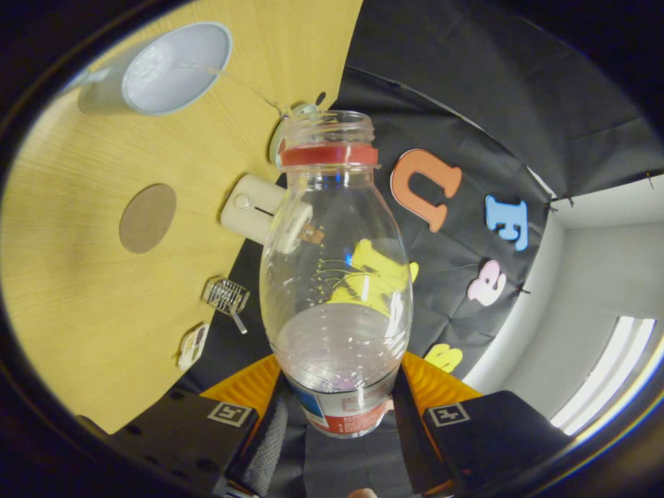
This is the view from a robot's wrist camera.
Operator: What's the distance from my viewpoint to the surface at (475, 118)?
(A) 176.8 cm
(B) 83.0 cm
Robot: B
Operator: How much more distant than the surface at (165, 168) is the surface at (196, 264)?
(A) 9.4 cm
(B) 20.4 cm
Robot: B
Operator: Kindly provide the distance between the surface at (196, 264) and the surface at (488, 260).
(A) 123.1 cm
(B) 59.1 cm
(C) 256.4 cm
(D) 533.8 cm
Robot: A
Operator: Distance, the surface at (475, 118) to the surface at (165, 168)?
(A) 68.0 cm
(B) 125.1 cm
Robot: B
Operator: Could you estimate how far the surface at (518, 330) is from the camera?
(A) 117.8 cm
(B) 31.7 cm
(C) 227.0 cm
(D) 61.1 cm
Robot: A
